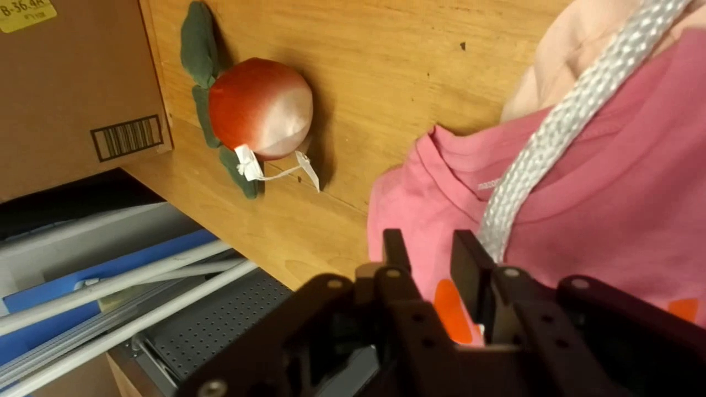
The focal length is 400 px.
Depth to the spot at [335, 107], please. (in centimeters) Number only.

31.3

Is it the spot at [240, 325] or the toy seen at [256, 105] that's farther from the camera?

spot at [240, 325]

Which lies at a shorter distance from the camera: the spot at [112, 111] or the spot at [445, 187]?

spot at [445, 187]

Which one's further back, the spot at [410, 21] or the spot at [347, 292]?

spot at [410, 21]

How much distance separates the camera from the spot at [239, 108] (centimeters)? Number only.

27.9

How far off is the toy seen at [256, 105] from the spot at [445, 187] (centimeters)? Number only.

14.0

How far is it from the spot at [240, 325] over to the spot at [239, 108] (centimeters)? Number only.

91.0

